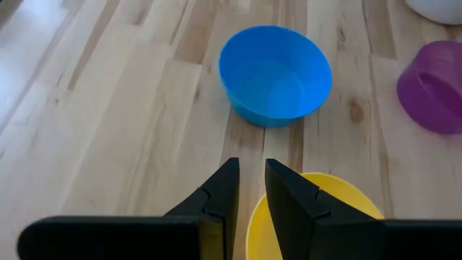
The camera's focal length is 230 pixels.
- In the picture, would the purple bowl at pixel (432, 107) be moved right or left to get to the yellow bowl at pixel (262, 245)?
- left
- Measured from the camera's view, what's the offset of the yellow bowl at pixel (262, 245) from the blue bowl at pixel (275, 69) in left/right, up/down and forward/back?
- left 0.027 meters, down 0.184 meters and back 0.082 meters
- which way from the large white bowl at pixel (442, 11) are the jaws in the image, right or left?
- left
